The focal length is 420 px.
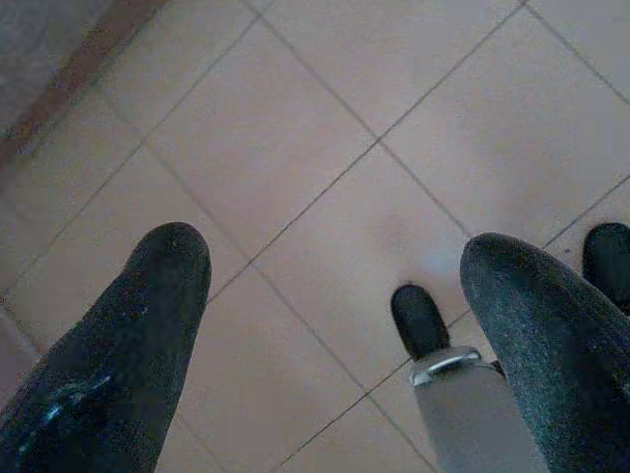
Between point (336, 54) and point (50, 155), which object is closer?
point (336, 54)

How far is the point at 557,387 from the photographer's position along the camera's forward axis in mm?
68

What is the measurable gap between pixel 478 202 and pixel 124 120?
0.63 m

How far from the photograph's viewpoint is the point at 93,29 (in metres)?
0.68

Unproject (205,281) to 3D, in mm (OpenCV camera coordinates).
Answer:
(-26, 11, 100)

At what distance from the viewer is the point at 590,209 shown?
0.61 m

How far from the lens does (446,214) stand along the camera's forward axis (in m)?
0.65

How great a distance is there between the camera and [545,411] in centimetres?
7.2

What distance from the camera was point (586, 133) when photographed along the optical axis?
60.2 cm

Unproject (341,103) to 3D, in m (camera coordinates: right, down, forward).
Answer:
(0.042, -0.213, 0.672)

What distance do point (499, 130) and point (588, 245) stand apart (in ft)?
0.70

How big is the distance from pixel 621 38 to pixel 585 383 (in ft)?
2.37

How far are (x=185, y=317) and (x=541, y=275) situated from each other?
68 mm

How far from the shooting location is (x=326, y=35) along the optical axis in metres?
0.67

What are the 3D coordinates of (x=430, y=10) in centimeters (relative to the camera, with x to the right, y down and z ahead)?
(17.6, -34.4, 63.6)

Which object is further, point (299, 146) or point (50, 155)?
point (50, 155)

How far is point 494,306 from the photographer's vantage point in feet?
0.28

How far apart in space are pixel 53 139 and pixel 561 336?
37.39 inches

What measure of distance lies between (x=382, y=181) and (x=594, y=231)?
12.52 inches

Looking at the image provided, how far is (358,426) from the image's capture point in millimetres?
696
